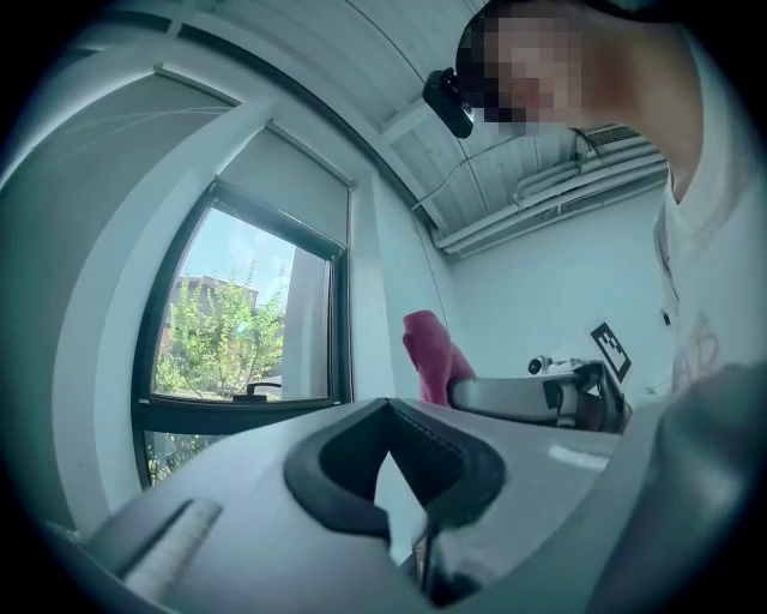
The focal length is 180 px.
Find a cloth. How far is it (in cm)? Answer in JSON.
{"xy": [434, 353], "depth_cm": 11.8}
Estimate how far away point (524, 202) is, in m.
1.37
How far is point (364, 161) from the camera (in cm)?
111.8
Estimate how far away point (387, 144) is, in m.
1.07
